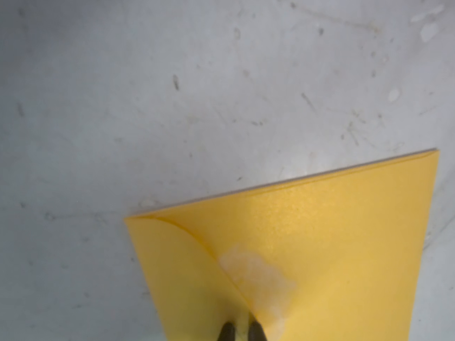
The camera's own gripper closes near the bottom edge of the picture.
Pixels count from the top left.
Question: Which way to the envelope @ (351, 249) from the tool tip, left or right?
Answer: right

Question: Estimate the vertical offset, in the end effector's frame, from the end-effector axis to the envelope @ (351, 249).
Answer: up: 3.0 cm

